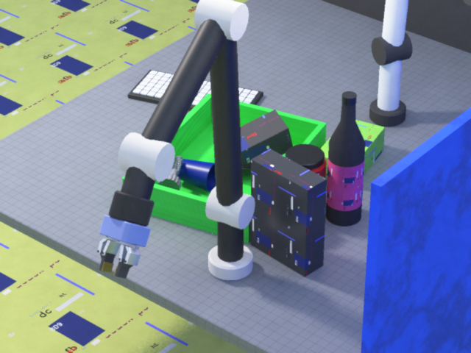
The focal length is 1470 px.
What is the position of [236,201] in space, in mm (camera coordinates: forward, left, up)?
(2879, -2, -50)

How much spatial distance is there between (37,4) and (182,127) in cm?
244.3

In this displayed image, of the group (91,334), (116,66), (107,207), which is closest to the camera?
(107,207)

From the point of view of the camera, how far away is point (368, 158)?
328.1 centimetres

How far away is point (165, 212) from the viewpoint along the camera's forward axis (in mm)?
3132

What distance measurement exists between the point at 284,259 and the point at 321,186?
202 mm

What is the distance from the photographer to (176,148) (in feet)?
10.90

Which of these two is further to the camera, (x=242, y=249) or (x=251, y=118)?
(x=251, y=118)

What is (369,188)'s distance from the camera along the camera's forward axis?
3.24 meters

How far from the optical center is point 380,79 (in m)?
3.42

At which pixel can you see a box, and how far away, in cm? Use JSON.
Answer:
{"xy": [288, 212], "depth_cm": 292.8}

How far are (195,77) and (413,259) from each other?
1.637 feet

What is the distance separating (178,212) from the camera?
3.12 m

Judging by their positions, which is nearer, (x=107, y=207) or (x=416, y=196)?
(x=416, y=196)

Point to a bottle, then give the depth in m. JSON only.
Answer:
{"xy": [346, 167], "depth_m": 3.038}

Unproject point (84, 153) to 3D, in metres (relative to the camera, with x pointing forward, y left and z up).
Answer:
(3.361, 0.345, 0.053)

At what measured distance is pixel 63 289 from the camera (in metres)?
4.15

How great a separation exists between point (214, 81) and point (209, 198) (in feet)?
0.94

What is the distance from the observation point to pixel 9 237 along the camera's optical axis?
14.301 feet
